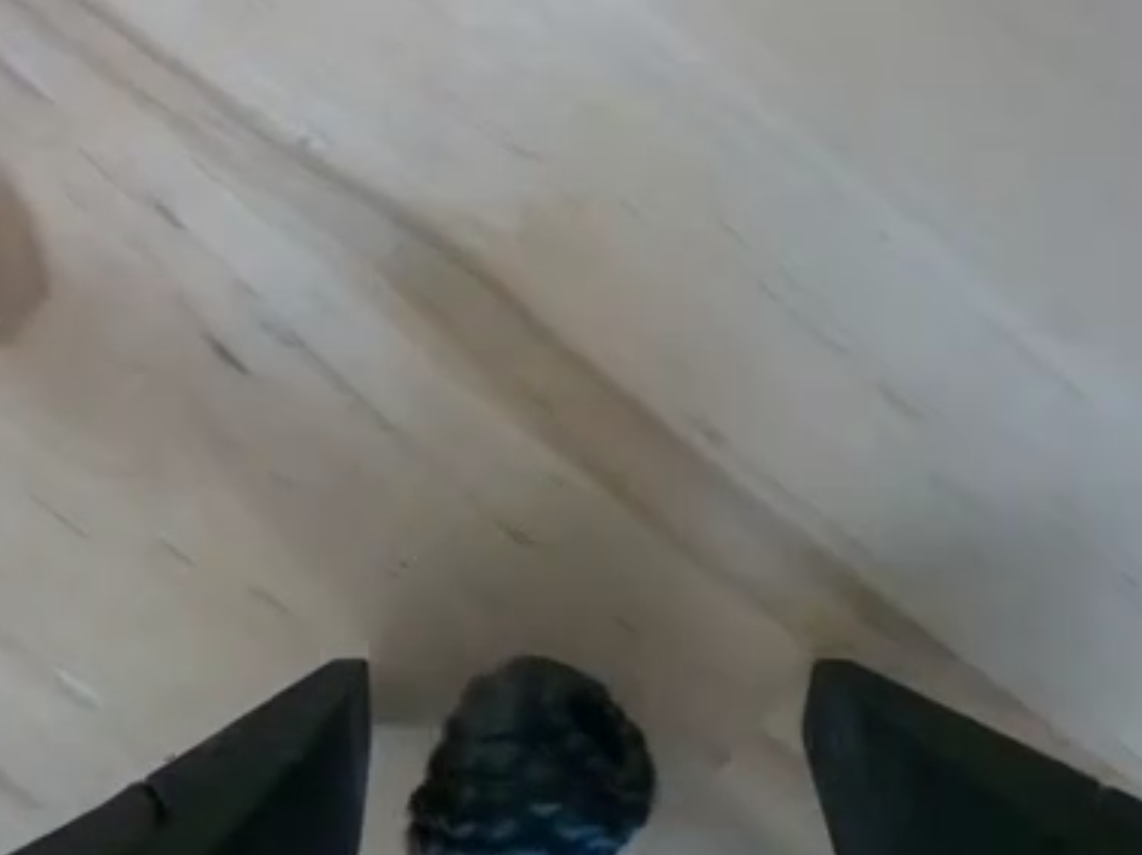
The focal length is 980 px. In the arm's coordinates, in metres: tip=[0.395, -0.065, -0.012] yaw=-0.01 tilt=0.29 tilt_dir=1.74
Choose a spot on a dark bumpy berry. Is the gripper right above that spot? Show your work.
Dark bumpy berry: pixel (530, 780)
Going straight down, the gripper lands at: (611, 710)
Error right in the image ~ -0.009 m
Error up in the image ~ -0.002 m
Image right, in the arm's axes = (cos(yaw), sin(yaw)) = (cos(-0.01), sin(-0.01)) = (1.000, -0.010)
Image up, in the arm's axes = (-sin(yaw), cos(yaw)) = (0.010, 1.000)
Move = error right * image right + error up * image up = -0.009 * (1.000, -0.010) + (-0.002) * (0.010, 1.000) = (-0.009, -0.002) m
Goal = tip + move = (0.395, -0.065) + (-0.009, -0.002) = (0.386, -0.067) m
Length of the move = sqrt((-0.009)**2 + (-0.002)**2) = 0.009 m
Lined up (within 0.02 m)? 0.009 < 0.02, so yes
